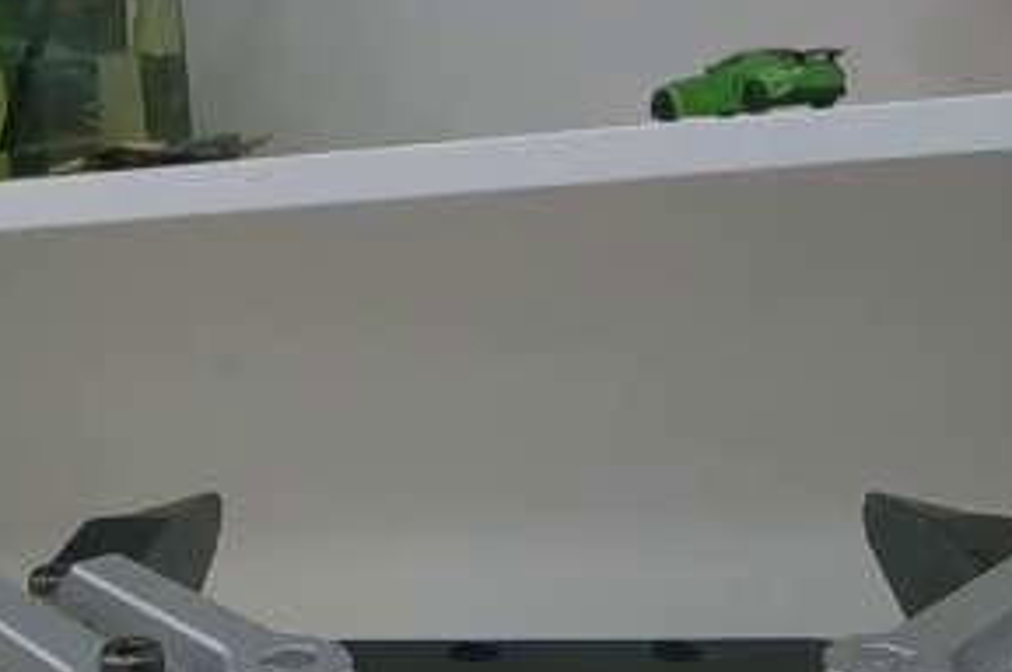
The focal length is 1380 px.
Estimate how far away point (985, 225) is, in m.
0.668
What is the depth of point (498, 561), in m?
0.725
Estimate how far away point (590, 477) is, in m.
0.713
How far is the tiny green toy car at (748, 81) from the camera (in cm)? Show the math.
True span: about 7.3 cm
Endpoints: (661, 90), (846, 73)
Span in the image = sqrt((846 - 661)^2 + (90 - 73)^2) = 186 px
Distance = focal length * true span / span in the image = 1380 * 7.3 / 186 = 54.2 cm
